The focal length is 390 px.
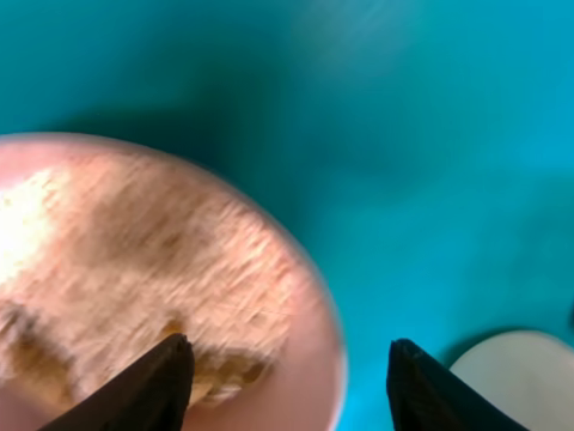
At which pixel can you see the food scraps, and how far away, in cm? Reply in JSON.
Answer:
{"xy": [124, 256], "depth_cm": 11.2}

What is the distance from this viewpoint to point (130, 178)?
0.110 metres

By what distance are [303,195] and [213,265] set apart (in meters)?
0.037

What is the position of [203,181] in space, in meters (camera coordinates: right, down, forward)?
(-0.025, -0.010, 0.116)

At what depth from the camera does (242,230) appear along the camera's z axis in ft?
0.390

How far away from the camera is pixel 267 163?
0.413ft

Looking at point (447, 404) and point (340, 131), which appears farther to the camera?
point (340, 131)

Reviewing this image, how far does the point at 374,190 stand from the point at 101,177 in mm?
85

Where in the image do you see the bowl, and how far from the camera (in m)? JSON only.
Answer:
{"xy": [321, 316], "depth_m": 0.126}

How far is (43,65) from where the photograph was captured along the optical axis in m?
0.113

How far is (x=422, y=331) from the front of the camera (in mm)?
152

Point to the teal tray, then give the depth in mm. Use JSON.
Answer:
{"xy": [422, 144], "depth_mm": 127}

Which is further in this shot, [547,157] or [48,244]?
[547,157]

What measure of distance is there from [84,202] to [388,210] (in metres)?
0.095

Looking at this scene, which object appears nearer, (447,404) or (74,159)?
(447,404)

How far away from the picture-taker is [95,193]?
0.359 feet

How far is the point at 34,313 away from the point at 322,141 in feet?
0.325

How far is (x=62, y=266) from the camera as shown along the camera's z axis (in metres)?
0.110

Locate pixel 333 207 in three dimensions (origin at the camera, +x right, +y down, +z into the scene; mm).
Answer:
(16, -3, 132)

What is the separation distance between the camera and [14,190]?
10.7 cm
